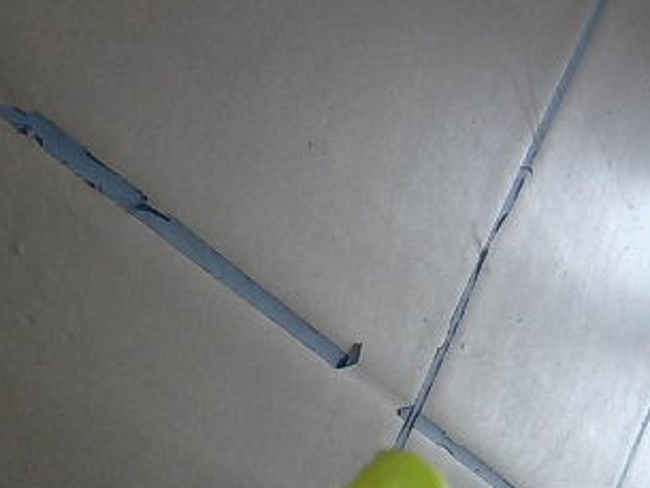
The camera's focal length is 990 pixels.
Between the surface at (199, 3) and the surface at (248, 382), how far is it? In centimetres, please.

18

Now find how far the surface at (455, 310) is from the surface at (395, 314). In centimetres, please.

7

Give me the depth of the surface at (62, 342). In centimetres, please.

38

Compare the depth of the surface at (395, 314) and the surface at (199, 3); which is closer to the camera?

surface at (199, 3)

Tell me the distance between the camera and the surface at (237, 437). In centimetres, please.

48

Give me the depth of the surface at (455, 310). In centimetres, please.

62

